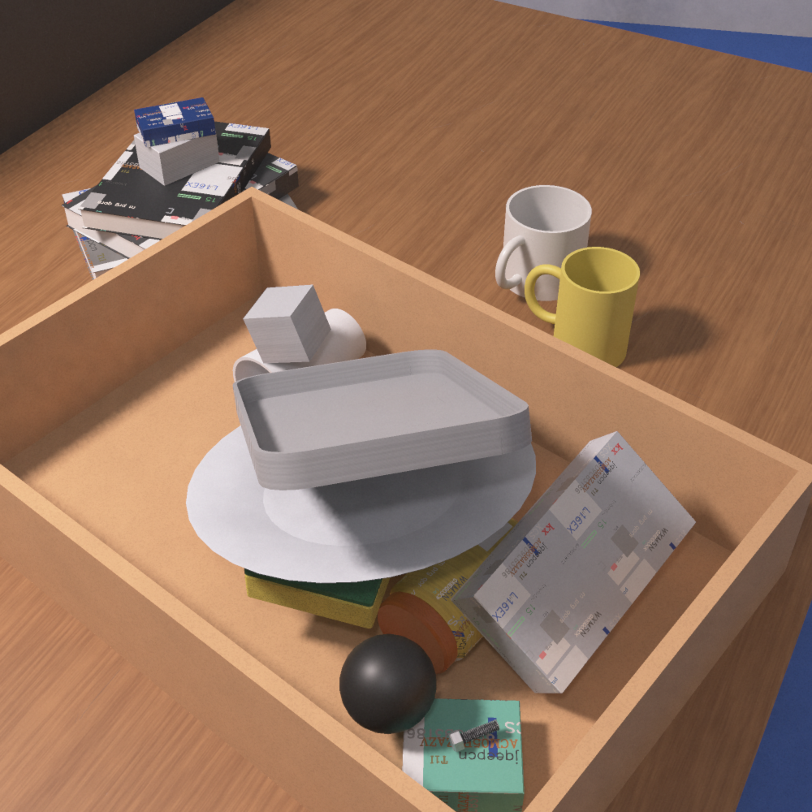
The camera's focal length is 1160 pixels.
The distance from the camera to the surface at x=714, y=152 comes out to 1416 mm.
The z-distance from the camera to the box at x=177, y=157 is 1207 mm.
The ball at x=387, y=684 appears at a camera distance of 761 mm.
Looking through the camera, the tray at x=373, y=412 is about 868 mm away.
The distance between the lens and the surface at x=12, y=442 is 1024 mm.
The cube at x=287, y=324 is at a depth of 970 mm.
